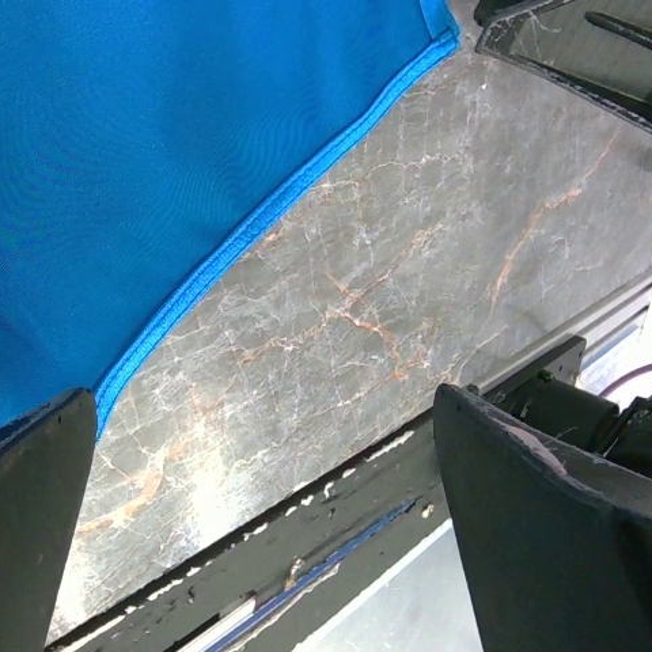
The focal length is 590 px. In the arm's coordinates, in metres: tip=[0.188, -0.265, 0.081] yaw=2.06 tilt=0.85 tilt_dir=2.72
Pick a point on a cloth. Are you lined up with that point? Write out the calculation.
Cloth: pixel (2, 169)
Going straight down, the gripper lands at: (129, 326)
Error right in the image ≈ -0.032 m
Error up in the image ≈ 0.055 m
Image right, in the arm's axes = (cos(yaw), sin(yaw)) = (cos(2.06), sin(2.06)) = (-0.470, 0.883)
Image up, in the arm's axes = (-sin(yaw), cos(yaw)) = (-0.883, -0.470)
Move = error right × image right + error up × image up = -0.032 × (-0.470, 0.883) + 0.055 × (-0.883, -0.470) = (-0.034, -0.054) m
Target = tip + move = (0.188, -0.265) + (-0.034, -0.054) = (0.154, -0.319) m
Length of the move = √((-0.034)² + (-0.054)²) = 0.064 m
Lined up (within 0.02 m)? 0.064 ≥ 0.02, so no
